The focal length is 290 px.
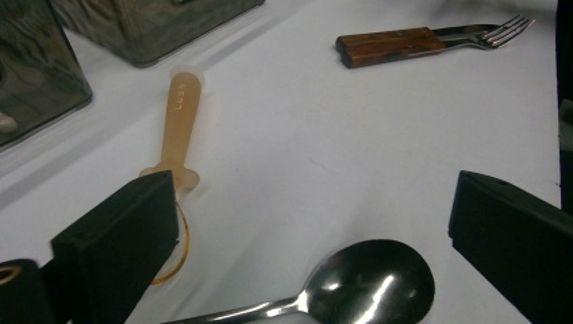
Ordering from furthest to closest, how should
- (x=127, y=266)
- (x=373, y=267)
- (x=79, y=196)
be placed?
(x=79, y=196), (x=373, y=267), (x=127, y=266)

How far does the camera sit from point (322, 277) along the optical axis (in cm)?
12.0

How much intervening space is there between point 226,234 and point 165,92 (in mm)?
107

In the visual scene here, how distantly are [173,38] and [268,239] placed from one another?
0.522ft

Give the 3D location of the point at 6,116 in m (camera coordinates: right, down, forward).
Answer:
(-0.137, -0.022, 0.142)

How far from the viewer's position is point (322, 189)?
157 millimetres

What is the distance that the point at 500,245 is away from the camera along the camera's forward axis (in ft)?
0.238

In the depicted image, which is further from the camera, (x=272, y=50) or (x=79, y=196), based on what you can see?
(x=272, y=50)

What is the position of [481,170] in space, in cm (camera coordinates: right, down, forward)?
(12.0, 0.5, 17.9)

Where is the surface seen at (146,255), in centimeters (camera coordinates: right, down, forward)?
(-3.3, 2.2, 6.9)

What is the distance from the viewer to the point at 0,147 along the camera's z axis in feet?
0.483

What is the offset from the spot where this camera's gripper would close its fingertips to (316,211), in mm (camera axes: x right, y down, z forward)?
(6, 17, 35)

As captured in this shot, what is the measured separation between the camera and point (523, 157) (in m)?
0.191

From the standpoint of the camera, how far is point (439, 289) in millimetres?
131

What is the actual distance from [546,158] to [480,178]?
162 millimetres

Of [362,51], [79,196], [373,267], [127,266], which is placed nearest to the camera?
[127,266]

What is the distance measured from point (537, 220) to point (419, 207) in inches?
3.79

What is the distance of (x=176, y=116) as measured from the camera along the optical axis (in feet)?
0.516

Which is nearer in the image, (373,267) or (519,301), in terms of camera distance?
(519,301)

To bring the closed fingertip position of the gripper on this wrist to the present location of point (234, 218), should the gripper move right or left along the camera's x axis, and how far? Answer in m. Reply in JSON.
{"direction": "left", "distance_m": 0.035}

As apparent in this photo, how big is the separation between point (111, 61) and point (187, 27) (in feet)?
0.189

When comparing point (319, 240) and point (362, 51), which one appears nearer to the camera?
point (319, 240)

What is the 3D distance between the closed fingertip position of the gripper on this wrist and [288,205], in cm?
3.9

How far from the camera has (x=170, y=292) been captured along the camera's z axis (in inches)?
4.65

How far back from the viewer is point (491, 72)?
250mm

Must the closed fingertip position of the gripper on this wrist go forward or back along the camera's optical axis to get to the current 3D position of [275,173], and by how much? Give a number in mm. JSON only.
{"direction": "forward", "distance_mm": 46}

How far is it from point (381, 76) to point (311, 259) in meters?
0.159
